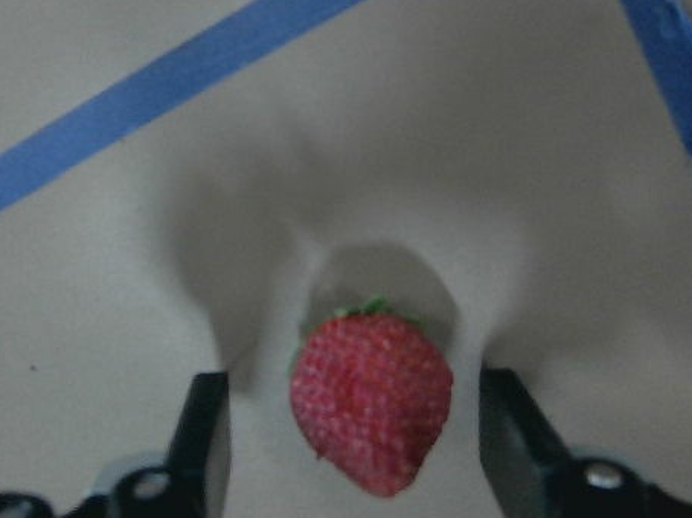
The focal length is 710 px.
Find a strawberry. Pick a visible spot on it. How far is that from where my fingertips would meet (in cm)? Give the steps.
Where the fingertips would meet: at (353, 409), depth: about 16.0 cm
Strawberry: at (369, 381), depth: about 13.9 cm
Forward = object depth - fingertip depth = 13.9 - 16.0 = -2.1 cm
Right of the fingertips: about 0.2 cm
Down from the fingertips: about -1.3 cm
Distance = sqrt(forward^2 + right^2 + down^2) = sqrt((-2.1)^2 + 0.2^2 + (-1.3)^2) = 2.5 cm
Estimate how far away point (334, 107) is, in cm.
13.8
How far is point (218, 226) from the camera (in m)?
0.15
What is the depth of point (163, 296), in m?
0.15
